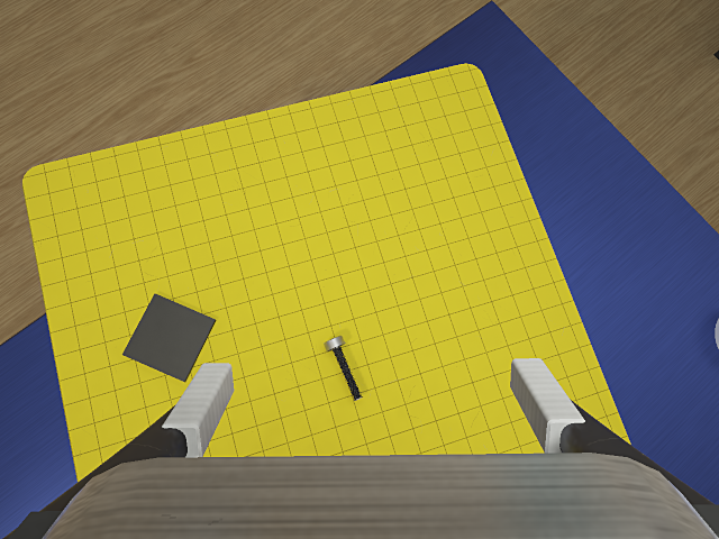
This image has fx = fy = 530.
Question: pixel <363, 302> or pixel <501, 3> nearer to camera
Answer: pixel <363, 302>

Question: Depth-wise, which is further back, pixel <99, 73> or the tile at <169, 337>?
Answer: pixel <99, 73>

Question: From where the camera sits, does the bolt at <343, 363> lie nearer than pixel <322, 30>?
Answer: yes

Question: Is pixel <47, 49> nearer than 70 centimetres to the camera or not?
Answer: no

